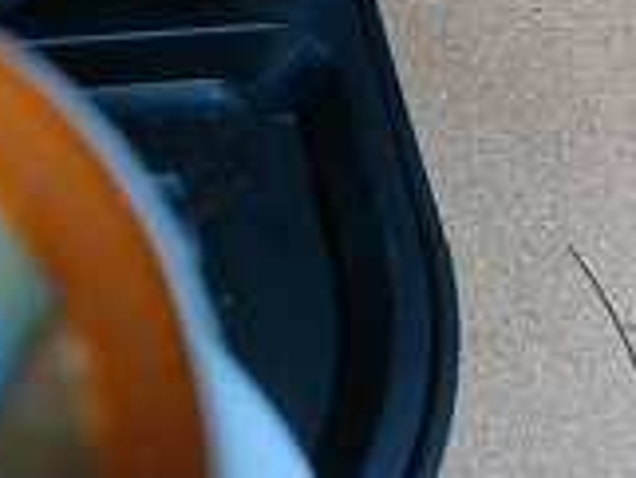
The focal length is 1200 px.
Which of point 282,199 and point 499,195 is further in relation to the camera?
point 499,195

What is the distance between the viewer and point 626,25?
54.5 centimetres

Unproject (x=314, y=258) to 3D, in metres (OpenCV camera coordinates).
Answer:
(-0.001, 0.003, 0.161)

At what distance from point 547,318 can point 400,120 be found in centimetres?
31.5

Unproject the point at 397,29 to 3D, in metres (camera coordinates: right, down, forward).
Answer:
(0.034, -0.091, 0.524)

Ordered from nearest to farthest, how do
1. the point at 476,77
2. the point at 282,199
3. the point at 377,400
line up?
the point at 377,400 → the point at 282,199 → the point at 476,77

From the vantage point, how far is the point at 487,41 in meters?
0.529

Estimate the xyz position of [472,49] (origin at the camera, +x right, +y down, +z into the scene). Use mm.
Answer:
(67, -82, 525)

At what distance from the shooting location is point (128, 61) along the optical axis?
0.167 meters

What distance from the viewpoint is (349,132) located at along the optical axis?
164mm

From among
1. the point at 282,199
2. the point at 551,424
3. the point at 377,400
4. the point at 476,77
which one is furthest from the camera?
the point at 476,77

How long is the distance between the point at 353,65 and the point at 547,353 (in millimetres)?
310

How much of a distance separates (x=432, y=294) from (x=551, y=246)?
340 mm

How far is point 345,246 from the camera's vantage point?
0.159 meters

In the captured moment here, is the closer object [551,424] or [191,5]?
[191,5]

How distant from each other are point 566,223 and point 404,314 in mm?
351

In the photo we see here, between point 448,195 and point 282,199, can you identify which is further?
point 448,195

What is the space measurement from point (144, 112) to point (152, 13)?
0.014 metres

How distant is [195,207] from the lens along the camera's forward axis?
16.4cm

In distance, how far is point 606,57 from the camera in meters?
0.535

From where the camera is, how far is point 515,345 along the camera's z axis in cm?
45.9

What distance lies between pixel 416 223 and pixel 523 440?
30.0cm

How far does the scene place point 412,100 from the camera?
50.7cm
